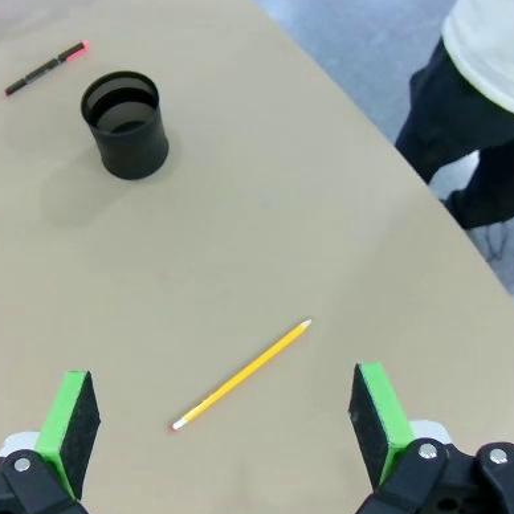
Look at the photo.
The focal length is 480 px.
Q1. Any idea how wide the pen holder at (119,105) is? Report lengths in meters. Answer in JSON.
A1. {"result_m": 0.069}

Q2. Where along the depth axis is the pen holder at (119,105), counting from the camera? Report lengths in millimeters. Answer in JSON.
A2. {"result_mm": 526}

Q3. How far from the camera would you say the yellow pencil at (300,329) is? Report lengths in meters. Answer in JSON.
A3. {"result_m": 0.485}

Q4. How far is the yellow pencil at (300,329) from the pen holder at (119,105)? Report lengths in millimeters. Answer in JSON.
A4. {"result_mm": 317}

